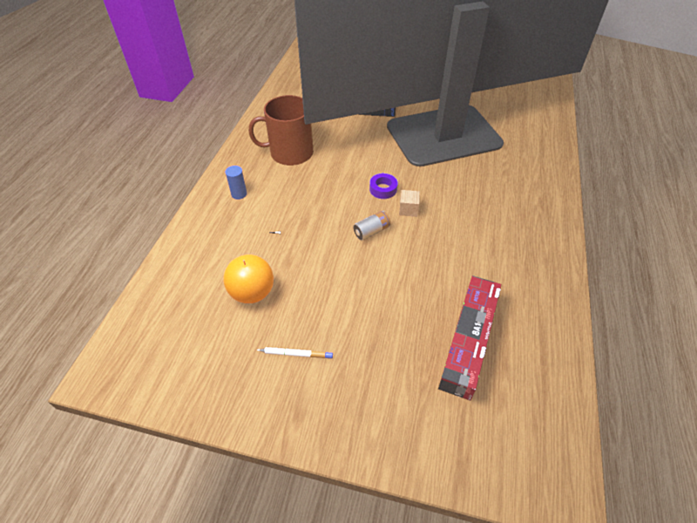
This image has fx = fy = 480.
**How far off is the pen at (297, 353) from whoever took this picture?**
712 mm

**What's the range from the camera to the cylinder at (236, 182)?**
903 mm

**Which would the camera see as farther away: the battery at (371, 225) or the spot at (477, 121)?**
the spot at (477, 121)

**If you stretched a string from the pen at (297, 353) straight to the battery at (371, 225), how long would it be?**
268 mm

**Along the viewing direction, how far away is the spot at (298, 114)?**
1004 mm

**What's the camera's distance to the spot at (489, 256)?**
841 mm

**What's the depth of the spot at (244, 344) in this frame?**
731 mm

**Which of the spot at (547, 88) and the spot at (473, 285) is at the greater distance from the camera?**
the spot at (547, 88)

